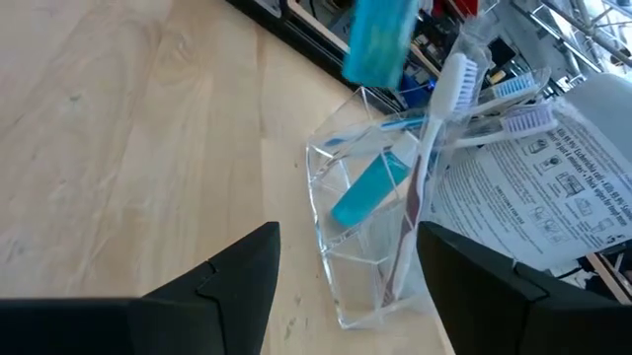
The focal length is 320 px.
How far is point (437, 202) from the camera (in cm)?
26.0
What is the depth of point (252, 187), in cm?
23.4
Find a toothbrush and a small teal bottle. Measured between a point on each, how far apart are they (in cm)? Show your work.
Toothbrush: at (527, 121), depth ≈ 21.6 cm
Small teal bottle: at (371, 187), depth ≈ 25.4 cm
Difference in the image plane ≈ 11.1 cm
Depth difference = 25.4 − 21.6 = 3.8 cm
Total distance = √(difference in the image plane² + depth difference²) = √(11.1² + 3.8²) = 11.7 cm
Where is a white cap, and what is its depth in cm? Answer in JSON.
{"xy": [405, 149], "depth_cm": 24.1}
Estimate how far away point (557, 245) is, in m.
0.216
